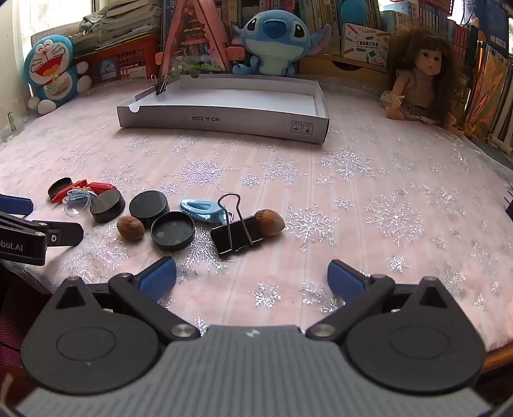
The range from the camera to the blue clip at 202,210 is 18 cm.
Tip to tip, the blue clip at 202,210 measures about 4 cm.
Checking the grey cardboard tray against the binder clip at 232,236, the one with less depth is the binder clip.
